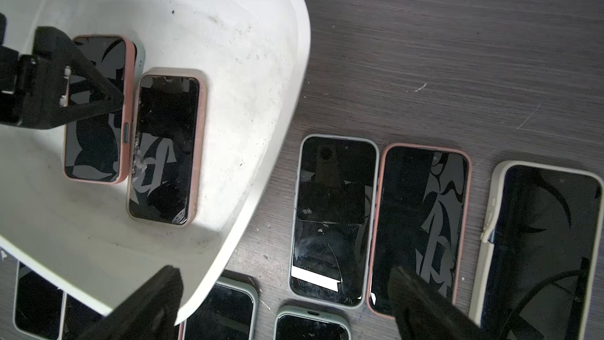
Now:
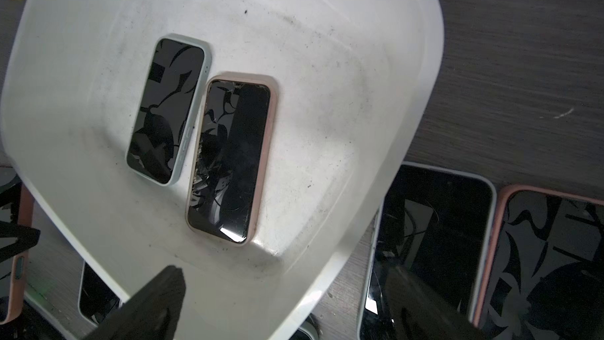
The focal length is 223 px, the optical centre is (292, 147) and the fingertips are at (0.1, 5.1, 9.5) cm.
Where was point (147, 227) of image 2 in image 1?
[86, 223]
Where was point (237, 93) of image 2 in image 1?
[168, 87]
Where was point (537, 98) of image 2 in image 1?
[403, 77]
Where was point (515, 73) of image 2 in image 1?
[387, 59]
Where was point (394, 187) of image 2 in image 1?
[307, 155]
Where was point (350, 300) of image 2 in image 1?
[282, 257]
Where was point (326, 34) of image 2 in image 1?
[245, 31]
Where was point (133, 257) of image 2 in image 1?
[74, 252]
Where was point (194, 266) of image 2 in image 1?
[138, 251]
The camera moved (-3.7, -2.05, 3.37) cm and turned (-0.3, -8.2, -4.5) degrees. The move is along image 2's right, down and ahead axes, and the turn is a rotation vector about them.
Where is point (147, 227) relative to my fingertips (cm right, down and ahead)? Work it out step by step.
Same point in image 1: (86, 223)
Lens distortion: small
Without the rotation = (86, 223) rotated by (0.3, 8.2, 4.5) degrees = (134, 200)
Disparity in y = 200 - 227 = -27 px
Pixels from centre = 200 - 147 = 53 px
Depth = (focal length * move down - pixels from centre * move ahead) / disparity = (223 * (-2.05) - 53 * 3.37) / (-27) = (-457.15 - 178.61) / (-27) = -635.76 / (-27) = 23.5 cm
Right of the camera ≈ -15.3 cm
Down from the camera ≈ 7.8 cm
From the fingertips = (right, down, depth) - fingertips = (-15.3, 7.8, 23.5) - (0.1, 5.1, 9.5) = (-15.4, 2.7, 14.0) cm
Would the fingertips close on that exact spot? no
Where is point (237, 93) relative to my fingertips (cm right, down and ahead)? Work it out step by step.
Same point in image 1: (168, 87)
Lens distortion: small
Without the rotation = (168, 87) rotated by (0.3, 8.2, 4.5) degrees = (211, 82)
Disparity in x = 211 - 237 = -26 px
Pixels from centre = 211 - 292 = -81 px
Depth = (focal length * move right - pixels from centre * move ahead) / disparity = (223 * (-3.7) - (-81) * 3.37) / (-26) = (-825.1 - (-272.97)) / (-26) = -552.13 / (-26) = 21.2 cm
Right of the camera ≈ -5.3 cm
Down from the camera ≈ -4.8 cm
From the fingertips = (right, down, depth) - fingertips = (-5.3, -4.8, 21.2) - (0.1, 5.1, 9.5) = (-5.4, -9.9, 11.7) cm
Would the fingertips close on that exact spot? no
